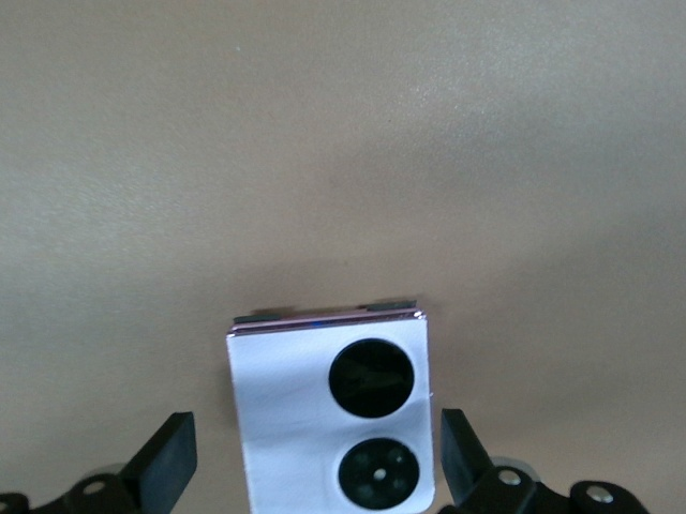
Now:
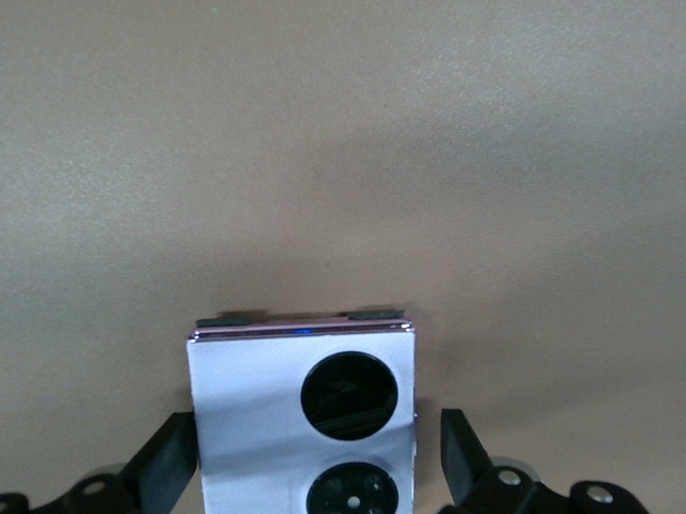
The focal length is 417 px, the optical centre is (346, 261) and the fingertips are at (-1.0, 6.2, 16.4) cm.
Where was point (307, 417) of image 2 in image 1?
[335, 399]
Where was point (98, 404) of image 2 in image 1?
[150, 396]
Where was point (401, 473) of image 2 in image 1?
[421, 447]
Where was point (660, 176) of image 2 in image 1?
[642, 168]
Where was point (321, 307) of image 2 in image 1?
[342, 302]
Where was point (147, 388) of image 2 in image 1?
[192, 380]
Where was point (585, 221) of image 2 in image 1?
[576, 212]
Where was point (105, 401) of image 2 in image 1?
[156, 393]
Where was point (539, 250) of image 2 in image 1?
[535, 240]
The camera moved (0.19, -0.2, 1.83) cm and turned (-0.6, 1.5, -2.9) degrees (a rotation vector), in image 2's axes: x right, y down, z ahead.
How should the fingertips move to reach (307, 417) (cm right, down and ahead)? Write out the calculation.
In image 1: (335, 399)
Lens distortion: small
Without the rotation = (335, 399) rotated by (0.6, -1.5, 2.9) degrees = (317, 393)
Shift in y = 393 − 417 = -24 px
Pixels from centre = 393 − 261 = 132 px
Depth = (focal length × move down − pixels from centre × move ahead) ÷ shift = (417 × (-0.2) − 132 × 1.83) ÷ (-24) = (-83.4 − 241.56) ÷ (-24) = -324.96 ÷ (-24) = 13.5 cm
Right of the camera = (x − centre x) × depth ÷ focal length = (307 − 346) × 13.5 ÷ 417 = -1.3 cm
Down from the camera = (y − centre y) × depth ÷ focal length = (417 − 261) × 13.5 ÷ 417 = 5.1 cm
From the fingertips = (right, down, depth) − fingertips = (-1.3, 5.1, 13.5) − (-1.0, 6.2, 16.4) = (-0.3, -1.1, -2.9) cm
Between the fingers? maybe
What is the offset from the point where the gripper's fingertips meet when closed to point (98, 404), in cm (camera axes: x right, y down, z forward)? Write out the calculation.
In image 1: (150, 396)
Lens distortion: small
Without the rotation = (150, 396) rotated by (0.6, -1.5, 2.9) degrees = (131, 382)
Shift in x = 131 − 98 = 33 px
Pixels from centre = 131 − 346 = -215 px
Depth = (focal length × move right − pixels from centre × move ahead) ÷ shift = (417 × 0.19 − (-215) × 1.83) ÷ 33 = (79.23 − (-393.45)) ÷ 33 = 472.68 ÷ 33 = 14.3 cm
Right of the camera = (x − centre x) × depth ÷ focal length = (98 − 346) × 14.3 ÷ 417 = -8.5 cm
Down from the camera = (y − centre y) × depth ÷ focal length = (404 − 261) × 14.3 ÷ 417 = 4.9 cm
From the fingertips = (right, down, depth) − fingertips = (-8.5, 4.9, 14.3) − (-1.0, 6.2, 16.4) = (-7.5, -1.3, -2.1) cm
Between the fingers? no
